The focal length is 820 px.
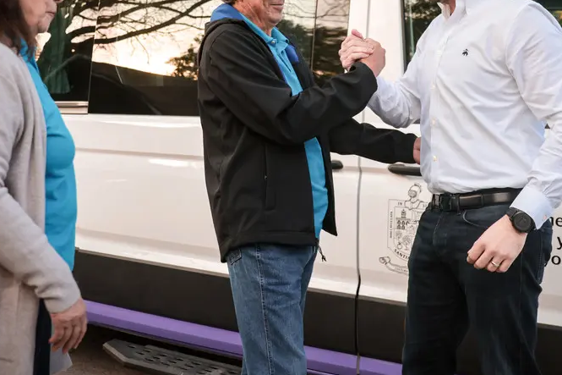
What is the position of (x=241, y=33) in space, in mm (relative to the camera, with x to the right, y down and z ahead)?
(-116, -448, 2366)

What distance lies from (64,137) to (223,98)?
0.54 m

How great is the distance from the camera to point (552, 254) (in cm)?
311

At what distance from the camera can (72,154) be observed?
204 cm

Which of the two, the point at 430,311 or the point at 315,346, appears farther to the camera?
the point at 315,346

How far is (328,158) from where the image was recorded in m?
2.61

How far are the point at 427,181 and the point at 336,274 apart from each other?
3.72 ft

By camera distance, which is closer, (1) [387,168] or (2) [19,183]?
(2) [19,183]

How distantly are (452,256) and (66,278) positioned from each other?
44.9 inches

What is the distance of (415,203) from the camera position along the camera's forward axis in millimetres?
3358

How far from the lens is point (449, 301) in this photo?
253cm

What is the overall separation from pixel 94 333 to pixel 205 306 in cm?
186

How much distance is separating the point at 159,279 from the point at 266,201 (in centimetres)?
196

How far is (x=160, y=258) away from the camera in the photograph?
416cm

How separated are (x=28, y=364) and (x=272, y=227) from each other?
776mm

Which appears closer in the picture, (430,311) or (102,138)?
(430,311)

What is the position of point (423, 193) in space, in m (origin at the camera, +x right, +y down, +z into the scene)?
(0.58, 0.02, 3.34)

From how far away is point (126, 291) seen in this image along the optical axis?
4.33 metres

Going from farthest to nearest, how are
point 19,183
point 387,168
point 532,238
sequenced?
point 387,168 → point 532,238 → point 19,183

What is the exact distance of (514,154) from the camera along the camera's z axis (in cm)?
234

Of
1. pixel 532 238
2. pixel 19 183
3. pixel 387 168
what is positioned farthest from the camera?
pixel 387 168

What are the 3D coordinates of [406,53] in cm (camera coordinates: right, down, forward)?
(53, -57, 343)

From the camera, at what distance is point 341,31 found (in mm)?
3615
